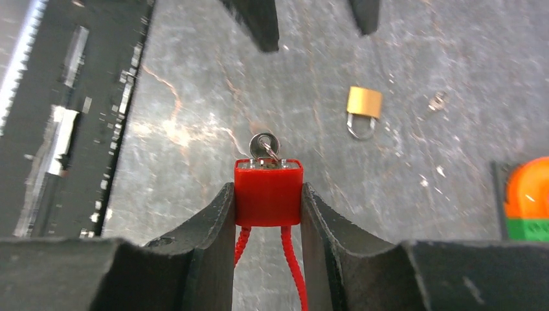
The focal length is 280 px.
camera range to the surface at (176, 45) - 322 mm
the surface at (394, 168) distance from viewpoint - 310 mm
camera proximity the surface at (213, 262) vs the surface at (291, 113) - the surface at (213, 262)
the surface at (458, 21) z distance from camera - 359 mm
the surface at (437, 41) observed depth - 350 mm
the surface at (20, 171) depth (from camera) - 277 mm
